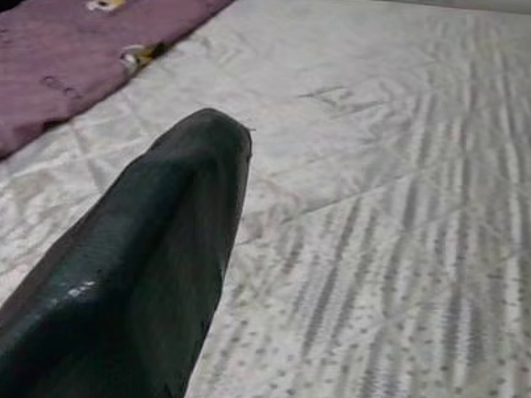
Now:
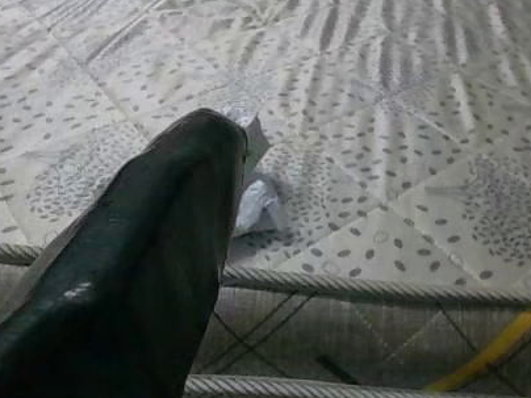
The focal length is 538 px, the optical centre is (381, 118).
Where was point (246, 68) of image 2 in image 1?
[214, 393]
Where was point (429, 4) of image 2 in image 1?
[440, 261]
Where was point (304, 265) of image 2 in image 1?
out of view
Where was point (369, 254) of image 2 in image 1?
out of view
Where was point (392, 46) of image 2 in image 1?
[382, 350]
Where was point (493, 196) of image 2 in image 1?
out of view
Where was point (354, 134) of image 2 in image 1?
out of view
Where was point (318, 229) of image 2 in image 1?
out of view
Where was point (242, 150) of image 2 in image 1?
on the gripper
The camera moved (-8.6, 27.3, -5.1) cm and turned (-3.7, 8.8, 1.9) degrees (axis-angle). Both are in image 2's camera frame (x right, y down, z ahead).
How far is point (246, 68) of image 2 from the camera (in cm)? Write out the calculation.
Same point in image 1: (214, 393)
Lens distortion: small
Corrected for the turn = (214, 393) rotated by (3.7, -8.8, -1.9) degrees = (134, 372)
Disparity in y = 372 − 68 = 304 px
Pixels from centre = 372 − 118 = 254 px
Depth = (focal length × move down − pixels from centre × move ahead) ÷ disparity = (538 × 27.3 − 254 × (-5.1)) ÷ 304 = (14687.4 − (-1295.4)) ÷ 304 = 15982.8 ÷ 304 = 52.6 cm
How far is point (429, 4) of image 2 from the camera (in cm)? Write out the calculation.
Same point in image 1: (440, 261)
Lens distortion: small
Corrected for the turn = (440, 261) rotated by (3.7, -8.8, -1.9) degrees = (361, 223)
Disparity in y = 223 − 4 = 219 px
Pixels from centre = 223 − 118 = 105 px
Depth = (focal length × move down − pixels from centre × move ahead) ÷ disparity = (538 × 27.3 − 105 × (-5.1)) ÷ 219 = (14687.4 − (-535.5)) ÷ 219 = 15222.9 ÷ 219 = 69.5 cm
